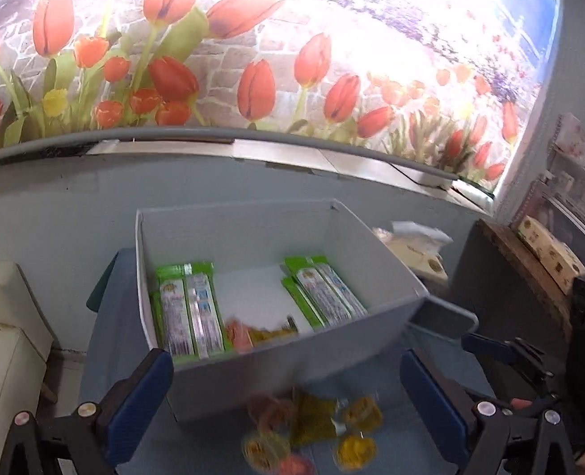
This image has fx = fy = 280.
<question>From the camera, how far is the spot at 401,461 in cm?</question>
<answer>21.2</answer>
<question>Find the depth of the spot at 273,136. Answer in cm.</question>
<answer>43.5</answer>
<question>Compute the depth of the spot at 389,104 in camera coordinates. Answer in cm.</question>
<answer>45.1</answer>
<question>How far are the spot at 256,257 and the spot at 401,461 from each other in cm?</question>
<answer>34.1</answer>
